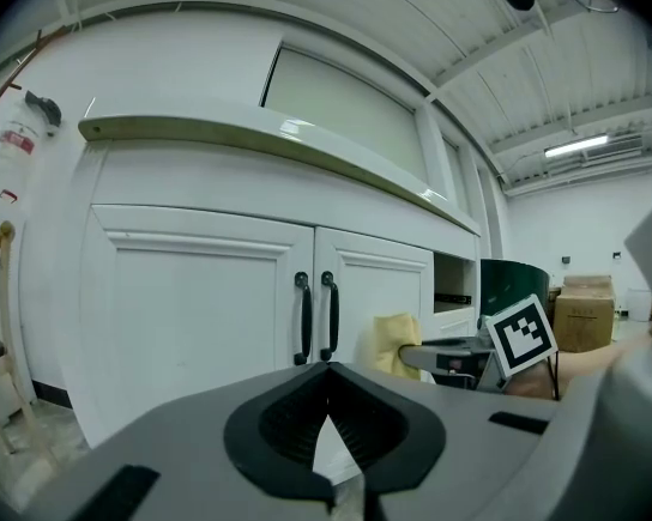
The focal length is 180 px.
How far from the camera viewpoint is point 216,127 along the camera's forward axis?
0.169m

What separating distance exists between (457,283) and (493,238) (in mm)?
2959

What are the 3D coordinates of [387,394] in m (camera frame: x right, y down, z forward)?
(0.027, 0.058, 0.064)

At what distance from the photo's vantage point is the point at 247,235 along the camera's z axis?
0.204 meters

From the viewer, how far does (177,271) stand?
0.543ft

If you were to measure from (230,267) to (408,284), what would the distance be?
0.307m

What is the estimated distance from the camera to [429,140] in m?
1.586

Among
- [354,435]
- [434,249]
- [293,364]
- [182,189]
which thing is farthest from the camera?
[434,249]

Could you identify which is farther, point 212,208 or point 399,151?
point 399,151

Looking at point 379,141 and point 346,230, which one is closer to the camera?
point 346,230

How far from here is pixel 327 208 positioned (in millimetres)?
259

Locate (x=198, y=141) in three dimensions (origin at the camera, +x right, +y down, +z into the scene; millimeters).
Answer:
(-160, -153, 180)

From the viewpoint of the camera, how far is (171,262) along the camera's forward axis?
0.163 meters

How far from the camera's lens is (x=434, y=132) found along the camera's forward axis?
62.28 inches

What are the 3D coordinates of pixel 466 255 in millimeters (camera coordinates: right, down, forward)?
(440, -21, 484)

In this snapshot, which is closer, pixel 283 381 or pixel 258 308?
pixel 283 381

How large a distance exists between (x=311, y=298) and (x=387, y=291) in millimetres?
157

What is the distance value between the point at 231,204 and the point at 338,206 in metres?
0.149

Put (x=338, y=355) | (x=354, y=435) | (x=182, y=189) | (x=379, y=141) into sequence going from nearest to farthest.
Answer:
(x=354, y=435) → (x=182, y=189) → (x=338, y=355) → (x=379, y=141)

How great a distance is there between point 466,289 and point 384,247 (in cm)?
47.6

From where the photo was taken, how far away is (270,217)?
0.220m

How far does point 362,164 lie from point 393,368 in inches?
12.51

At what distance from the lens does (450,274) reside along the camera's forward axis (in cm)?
59.7
